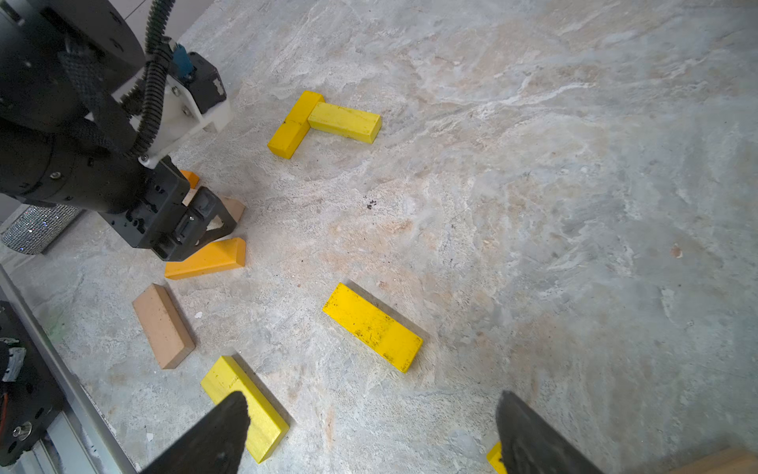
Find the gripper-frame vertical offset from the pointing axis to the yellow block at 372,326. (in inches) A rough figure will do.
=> 3 inches down
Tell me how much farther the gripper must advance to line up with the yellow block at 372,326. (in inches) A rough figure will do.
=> About 5 inches
